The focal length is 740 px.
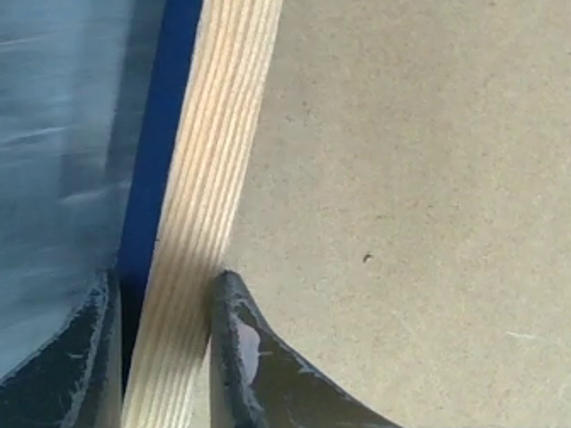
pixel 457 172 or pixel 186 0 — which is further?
pixel 457 172

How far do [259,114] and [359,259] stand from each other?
0.144 feet

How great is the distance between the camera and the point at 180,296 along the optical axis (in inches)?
5.60

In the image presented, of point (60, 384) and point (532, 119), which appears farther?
point (532, 119)

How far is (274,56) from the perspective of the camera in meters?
0.153

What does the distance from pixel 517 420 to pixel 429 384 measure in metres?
0.034

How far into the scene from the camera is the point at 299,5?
15.3 cm

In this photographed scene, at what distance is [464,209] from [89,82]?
0.098m

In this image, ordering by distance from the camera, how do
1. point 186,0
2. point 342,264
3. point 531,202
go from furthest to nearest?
point 531,202, point 342,264, point 186,0

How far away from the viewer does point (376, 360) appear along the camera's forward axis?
0.607 feet

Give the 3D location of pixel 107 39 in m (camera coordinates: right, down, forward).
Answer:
(-0.034, -0.033, 0.136)

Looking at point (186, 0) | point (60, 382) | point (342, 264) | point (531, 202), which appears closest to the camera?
point (60, 382)

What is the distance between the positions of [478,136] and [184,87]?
0.080 metres

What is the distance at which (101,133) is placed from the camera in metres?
0.140

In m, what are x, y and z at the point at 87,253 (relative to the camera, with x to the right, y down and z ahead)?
(-0.040, 0.008, 0.145)

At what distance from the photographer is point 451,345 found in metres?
0.196

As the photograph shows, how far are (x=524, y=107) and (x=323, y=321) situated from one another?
71mm

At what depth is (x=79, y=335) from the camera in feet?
0.340

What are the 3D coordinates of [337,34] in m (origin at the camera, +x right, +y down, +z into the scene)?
(0.010, -0.038, 0.158)

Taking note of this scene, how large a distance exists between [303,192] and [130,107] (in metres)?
0.044

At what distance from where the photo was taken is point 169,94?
0.138m

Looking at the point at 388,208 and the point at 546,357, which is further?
the point at 546,357

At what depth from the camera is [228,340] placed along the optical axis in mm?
105
